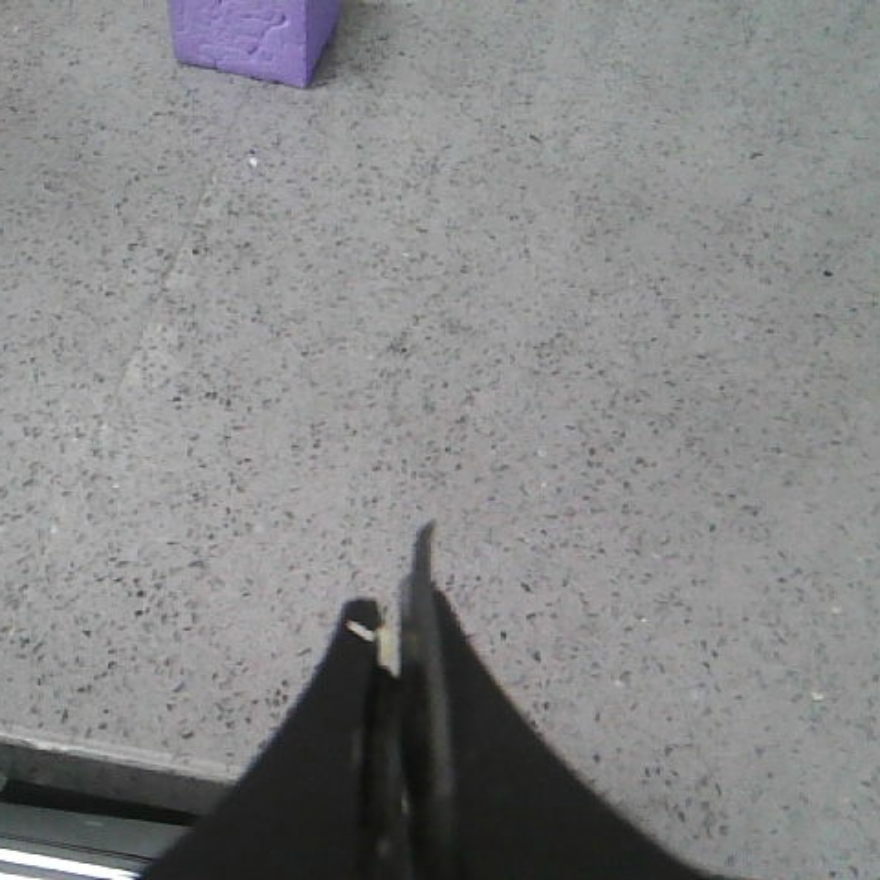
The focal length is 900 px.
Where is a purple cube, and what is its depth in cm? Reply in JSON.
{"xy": [253, 37], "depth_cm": 37.8}
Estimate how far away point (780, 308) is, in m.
0.331
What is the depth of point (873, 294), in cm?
33.9
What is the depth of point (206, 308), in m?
0.310
